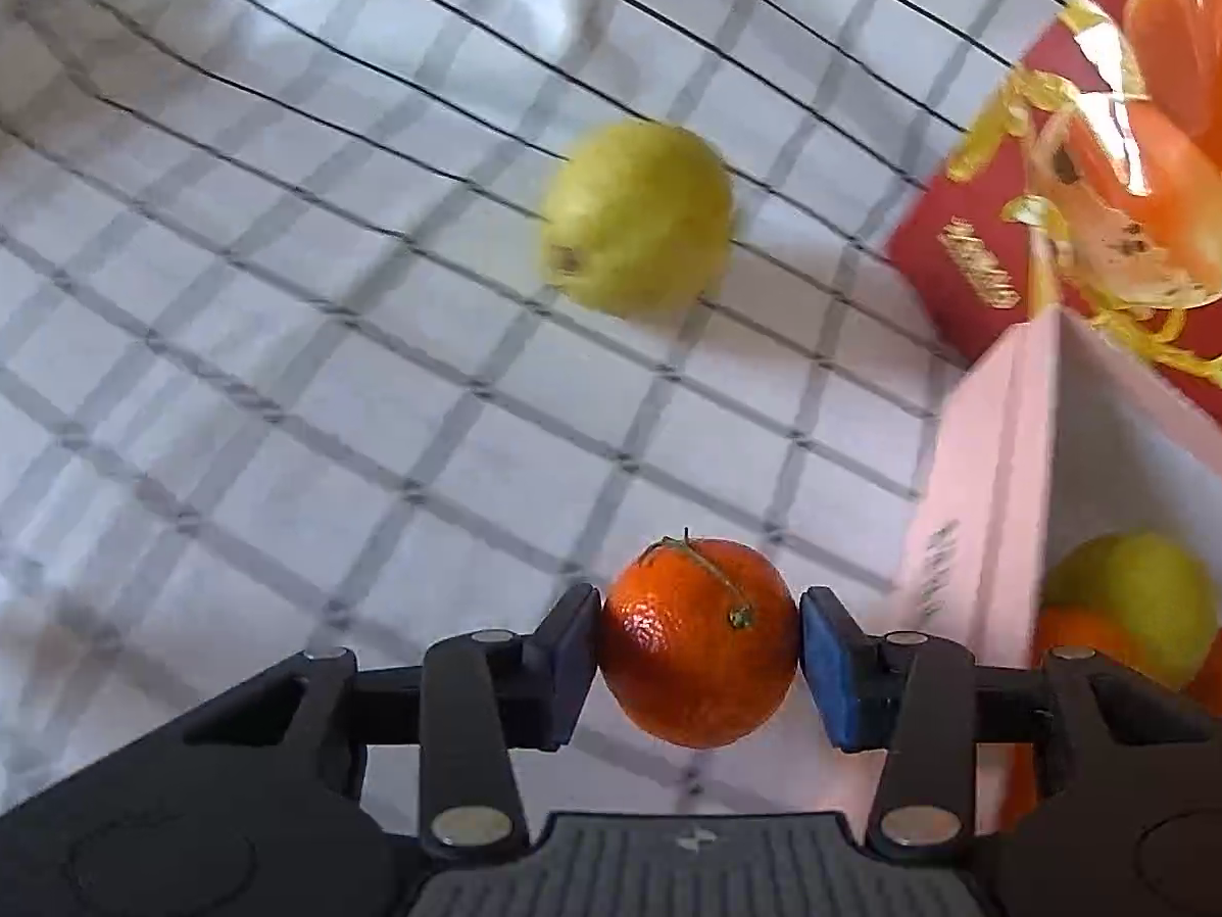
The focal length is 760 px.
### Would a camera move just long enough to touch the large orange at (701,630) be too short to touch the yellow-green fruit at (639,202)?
Yes.

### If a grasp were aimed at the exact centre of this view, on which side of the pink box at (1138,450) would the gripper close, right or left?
Left.

